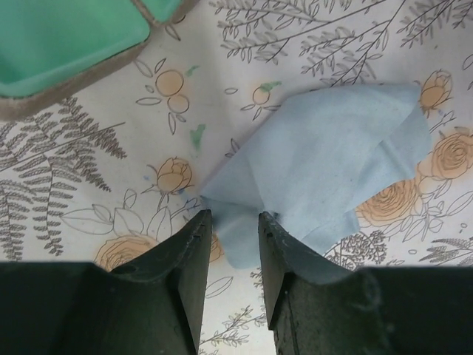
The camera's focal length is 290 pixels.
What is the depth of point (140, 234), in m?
0.151
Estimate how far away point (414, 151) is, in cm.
15.4
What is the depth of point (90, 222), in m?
0.146
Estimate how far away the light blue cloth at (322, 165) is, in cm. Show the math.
Physical size ≈ 12.4 cm
Edge pixels: (228, 257), (405, 85)
Size in the image = sqrt((405 - 228)^2 + (257 - 85)^2) = 247 px
Depth = focal length * physical size / size in the image = 290 * 12.4 / 247 = 14.6 cm
